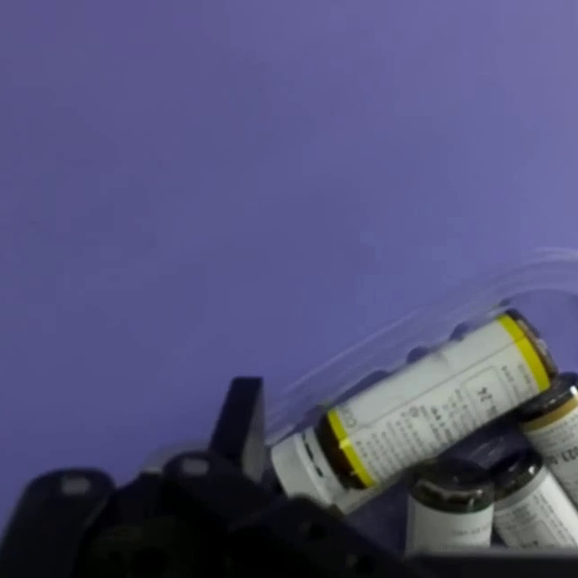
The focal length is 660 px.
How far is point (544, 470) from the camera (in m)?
0.20
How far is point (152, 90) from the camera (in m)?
0.23
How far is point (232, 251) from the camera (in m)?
0.23
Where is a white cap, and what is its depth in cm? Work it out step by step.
Pixel: (306, 476)
Edges: (281, 486), (327, 461)
Size in pixels = √((327 - 281)² + (486 - 461)²) = 52 px
Actual size ≈ 1.5 cm
Depth = focal length · actual size / size in pixels = 660 · 1.5 / 52 = 19.0 cm
